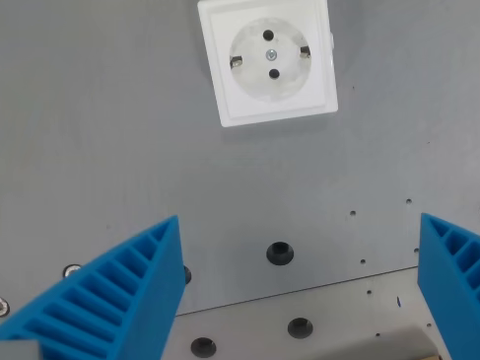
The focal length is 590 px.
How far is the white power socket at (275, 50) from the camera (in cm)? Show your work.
Physical span ≈ 6.2 cm
Opposite edges: (209, 60), (332, 43)
Span in the image = √((332 − 209)² + (60 − 43)²) = 124 px
Depth = focal length × physical span ÷ span in the image = 590 × 6.2 ÷ 124 = 29.5 cm
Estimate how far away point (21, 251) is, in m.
0.388
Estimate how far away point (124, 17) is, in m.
0.327
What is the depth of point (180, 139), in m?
0.358
